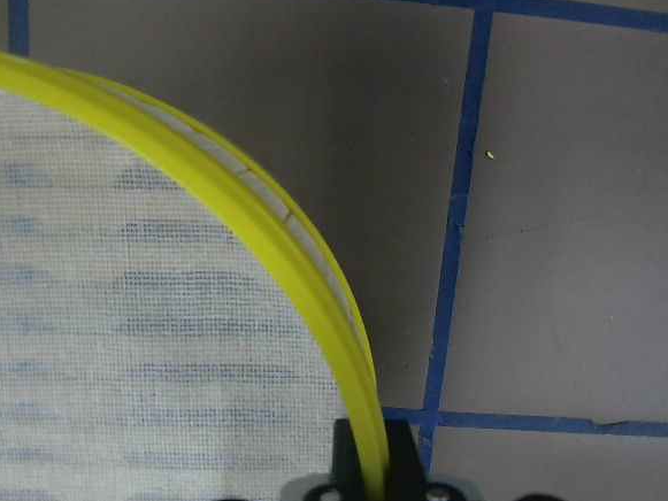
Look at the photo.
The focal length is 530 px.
Depth reading at the point at (240, 357)?
a. 15.5 cm b. 43.3 cm c. 21.9 cm d. 30.8 cm
-> a. 15.5 cm
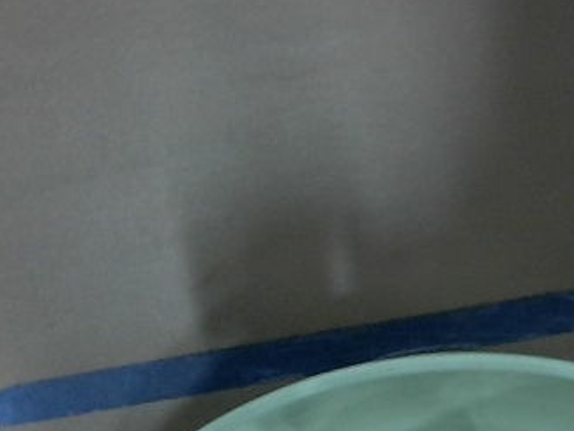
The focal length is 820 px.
Depth reading at the point at (279, 128)?
a. 38.9 cm b. 17.9 cm
-> b. 17.9 cm
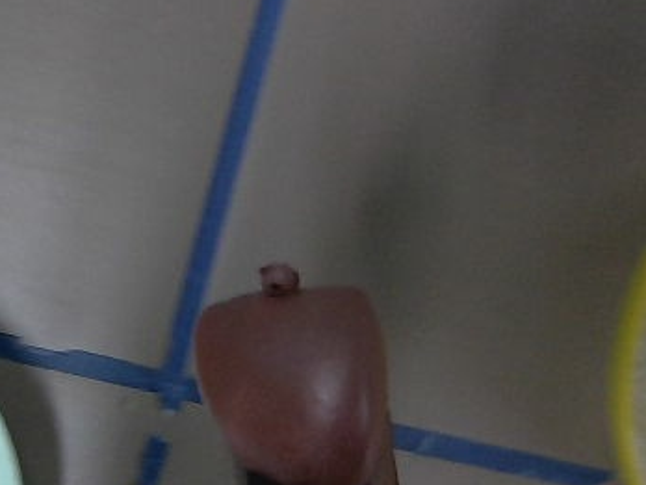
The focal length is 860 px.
Depth reading at the point at (489, 90)?
a. 34.8 cm b. 16.9 cm
-> a. 34.8 cm
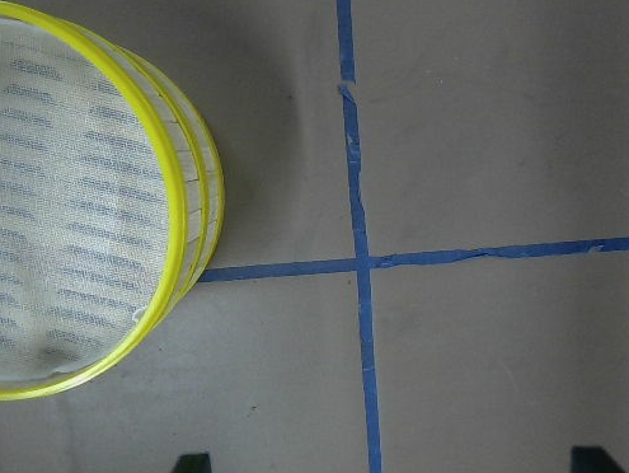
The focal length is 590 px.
Depth reading at the point at (622, 65)?
a. 42.0 cm b. 78.0 cm c. 269.0 cm d. 144.8 cm
-> a. 42.0 cm
